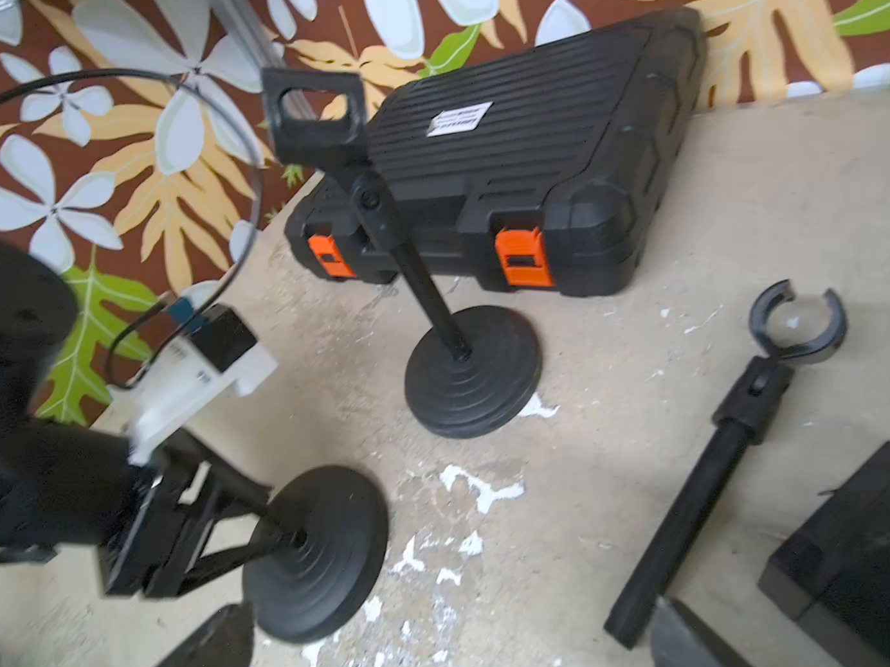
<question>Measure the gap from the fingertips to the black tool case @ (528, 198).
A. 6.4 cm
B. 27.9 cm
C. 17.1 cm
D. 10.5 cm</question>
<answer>B</answer>
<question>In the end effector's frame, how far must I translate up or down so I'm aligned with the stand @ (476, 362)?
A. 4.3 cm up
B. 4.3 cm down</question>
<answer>B</answer>
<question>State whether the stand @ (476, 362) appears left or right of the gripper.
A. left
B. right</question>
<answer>B</answer>
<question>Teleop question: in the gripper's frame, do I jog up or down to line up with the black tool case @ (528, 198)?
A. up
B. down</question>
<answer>A</answer>
